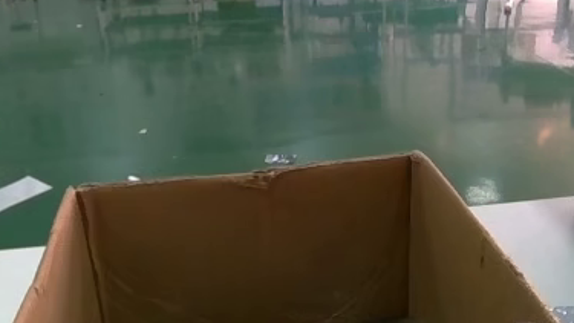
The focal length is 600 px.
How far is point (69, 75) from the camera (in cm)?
367.9
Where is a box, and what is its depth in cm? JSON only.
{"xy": [166, 265], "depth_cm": 42.3}
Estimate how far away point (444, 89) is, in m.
3.19
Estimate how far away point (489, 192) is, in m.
2.17
